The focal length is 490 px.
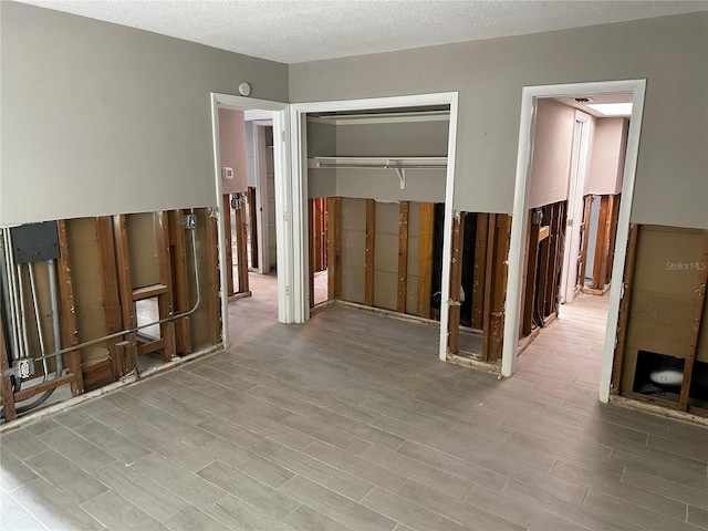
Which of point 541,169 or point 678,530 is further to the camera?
point 541,169

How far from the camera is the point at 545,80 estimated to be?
3.36 metres

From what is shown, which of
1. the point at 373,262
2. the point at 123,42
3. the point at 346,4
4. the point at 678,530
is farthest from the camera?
the point at 373,262

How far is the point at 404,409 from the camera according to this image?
3.35m

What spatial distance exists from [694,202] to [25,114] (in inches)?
157

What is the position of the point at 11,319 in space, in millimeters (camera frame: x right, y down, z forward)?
(-2063, 323, 2965)

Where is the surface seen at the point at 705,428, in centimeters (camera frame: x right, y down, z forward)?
(225, 104, 315)

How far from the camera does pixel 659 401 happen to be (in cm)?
334

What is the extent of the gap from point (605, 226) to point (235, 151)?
462 centimetres

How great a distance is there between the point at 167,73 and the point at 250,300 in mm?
2954

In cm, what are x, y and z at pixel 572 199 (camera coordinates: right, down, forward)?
(242, -73, 546)

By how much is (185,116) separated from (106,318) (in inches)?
62.2

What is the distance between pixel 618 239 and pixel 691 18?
52.7 inches

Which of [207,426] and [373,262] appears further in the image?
[373,262]

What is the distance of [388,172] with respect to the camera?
16.7 feet

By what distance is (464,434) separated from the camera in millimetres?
3059

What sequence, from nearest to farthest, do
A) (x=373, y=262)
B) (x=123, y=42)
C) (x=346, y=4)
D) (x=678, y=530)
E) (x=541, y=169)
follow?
(x=678, y=530), (x=346, y=4), (x=123, y=42), (x=541, y=169), (x=373, y=262)

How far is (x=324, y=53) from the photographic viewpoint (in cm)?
407

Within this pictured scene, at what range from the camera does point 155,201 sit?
3.59m

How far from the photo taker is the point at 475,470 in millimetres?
2697

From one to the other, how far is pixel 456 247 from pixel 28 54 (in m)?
3.09

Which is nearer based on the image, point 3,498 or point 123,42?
point 3,498

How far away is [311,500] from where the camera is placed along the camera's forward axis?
2445mm
